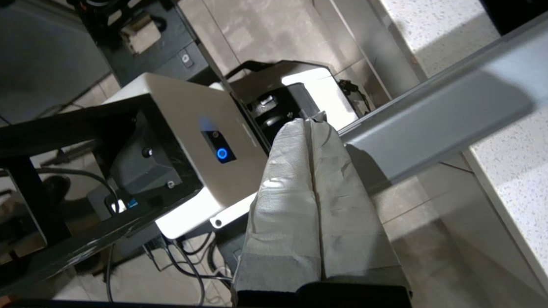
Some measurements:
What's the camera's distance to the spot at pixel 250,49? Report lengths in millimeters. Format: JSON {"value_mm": 1262}
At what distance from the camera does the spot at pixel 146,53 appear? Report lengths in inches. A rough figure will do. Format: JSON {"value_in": 19}
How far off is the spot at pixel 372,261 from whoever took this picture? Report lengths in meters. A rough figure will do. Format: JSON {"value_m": 0.08}
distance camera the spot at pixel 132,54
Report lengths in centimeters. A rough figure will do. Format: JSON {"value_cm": 49}
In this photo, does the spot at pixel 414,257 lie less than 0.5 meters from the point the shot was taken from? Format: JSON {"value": false}
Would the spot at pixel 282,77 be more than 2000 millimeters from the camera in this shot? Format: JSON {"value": false}
